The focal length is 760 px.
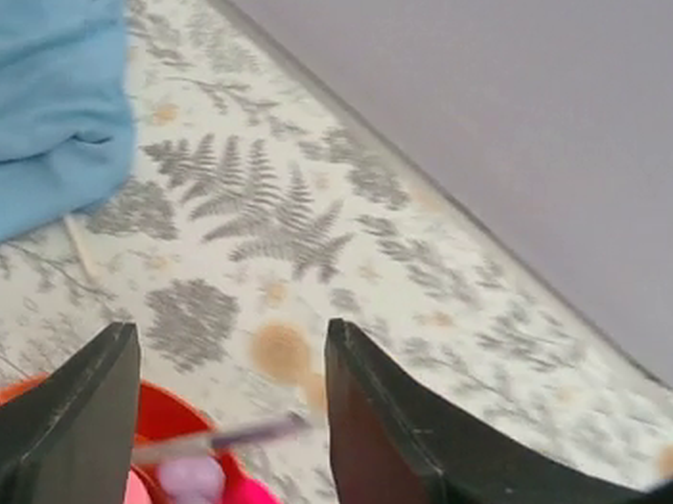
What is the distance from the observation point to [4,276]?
16.86 inches

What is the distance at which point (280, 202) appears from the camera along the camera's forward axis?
53.0cm

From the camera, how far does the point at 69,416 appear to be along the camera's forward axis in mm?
92

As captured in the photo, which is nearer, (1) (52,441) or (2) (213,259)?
(1) (52,441)

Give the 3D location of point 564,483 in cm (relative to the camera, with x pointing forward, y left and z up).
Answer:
(7.6, -2.2, -2.2)

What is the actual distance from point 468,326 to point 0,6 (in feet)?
1.291

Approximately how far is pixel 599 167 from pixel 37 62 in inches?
15.18

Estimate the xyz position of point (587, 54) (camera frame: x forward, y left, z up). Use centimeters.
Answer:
(49.0, -15.5, 12.3)

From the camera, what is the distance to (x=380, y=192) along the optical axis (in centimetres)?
56.8

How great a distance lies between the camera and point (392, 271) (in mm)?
537

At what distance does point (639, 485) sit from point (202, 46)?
0.439 meters

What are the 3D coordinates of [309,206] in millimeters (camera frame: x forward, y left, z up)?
(538, 20, 33)

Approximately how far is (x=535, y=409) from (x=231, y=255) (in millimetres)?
229

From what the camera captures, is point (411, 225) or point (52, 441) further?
point (411, 225)

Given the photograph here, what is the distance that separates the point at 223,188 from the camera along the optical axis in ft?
1.699

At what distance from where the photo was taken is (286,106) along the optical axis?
22.66 inches

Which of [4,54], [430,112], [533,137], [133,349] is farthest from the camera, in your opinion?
[430,112]

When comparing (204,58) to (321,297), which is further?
(204,58)

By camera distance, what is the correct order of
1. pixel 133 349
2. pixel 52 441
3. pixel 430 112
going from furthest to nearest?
pixel 430 112, pixel 133 349, pixel 52 441

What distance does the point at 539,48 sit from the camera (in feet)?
1.660

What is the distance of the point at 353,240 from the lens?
0.537 meters

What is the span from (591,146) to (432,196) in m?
0.118

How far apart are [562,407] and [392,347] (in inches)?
5.01
